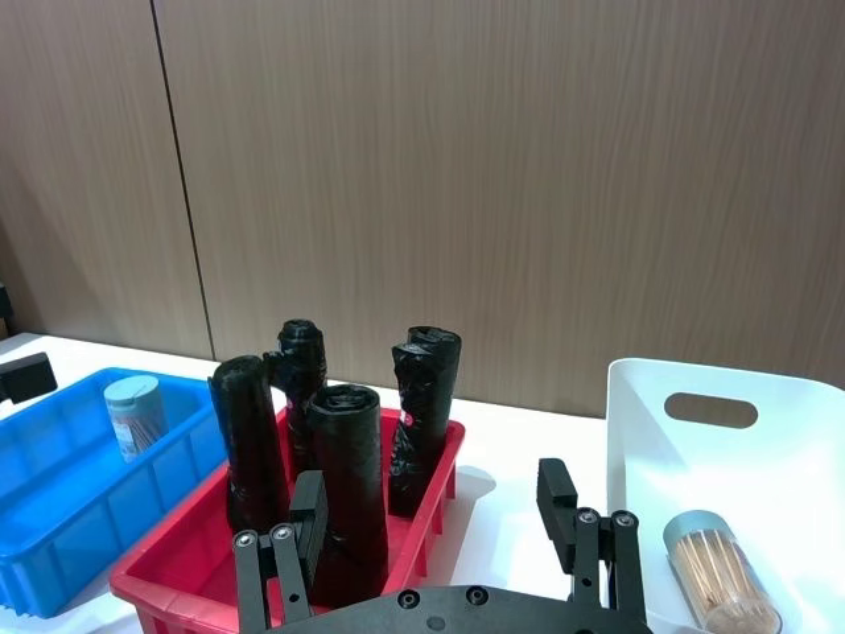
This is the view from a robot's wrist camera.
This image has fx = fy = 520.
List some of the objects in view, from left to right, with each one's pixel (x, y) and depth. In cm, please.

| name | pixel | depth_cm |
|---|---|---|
| blue plastic basket | [70, 506] | 47.6 |
| red plastic basket | [180, 579] | 36.8 |
| black plastic bag roll | [258, 498] | 39.3 |
| black plastic bag roll | [299, 366] | 45.0 |
| black plastic bag roll | [343, 420] | 32.0 |
| black plastic bag roll | [425, 366] | 42.1 |
| toothpick container | [724, 593] | 34.3 |
| white plastic bin | [778, 481] | 47.4 |

